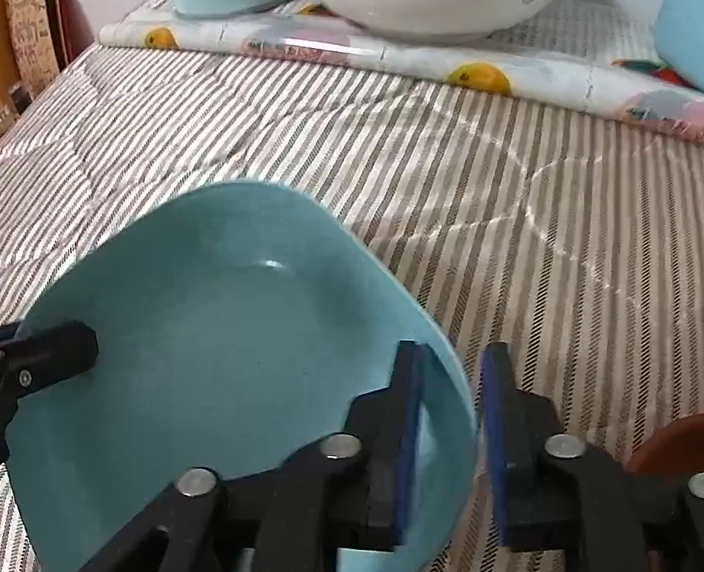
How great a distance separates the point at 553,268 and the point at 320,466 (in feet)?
0.500

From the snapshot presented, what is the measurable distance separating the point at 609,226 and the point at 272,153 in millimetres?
178

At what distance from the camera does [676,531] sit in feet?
0.177

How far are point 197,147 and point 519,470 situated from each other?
24.4 centimetres

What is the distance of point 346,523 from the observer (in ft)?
0.222

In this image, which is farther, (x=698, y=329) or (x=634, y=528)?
(x=698, y=329)

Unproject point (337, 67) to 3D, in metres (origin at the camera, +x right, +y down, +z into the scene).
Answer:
(-0.014, -0.139, 0.281)

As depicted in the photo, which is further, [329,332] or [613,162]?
[613,162]

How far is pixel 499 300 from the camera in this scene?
18.6 centimetres

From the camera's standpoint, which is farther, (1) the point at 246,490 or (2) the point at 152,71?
(2) the point at 152,71

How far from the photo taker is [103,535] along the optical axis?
0.431 feet

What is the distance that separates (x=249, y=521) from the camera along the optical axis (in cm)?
7.0

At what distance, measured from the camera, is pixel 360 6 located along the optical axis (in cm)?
24.4

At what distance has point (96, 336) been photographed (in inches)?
6.47

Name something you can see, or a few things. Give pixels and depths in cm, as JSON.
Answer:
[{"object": "blue plate", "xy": [229, 366], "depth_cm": 16.1}]

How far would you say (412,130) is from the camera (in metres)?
0.243

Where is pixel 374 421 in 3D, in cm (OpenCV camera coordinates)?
(0.4, 2.7, 9.1)

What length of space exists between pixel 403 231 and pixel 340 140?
0.071 meters
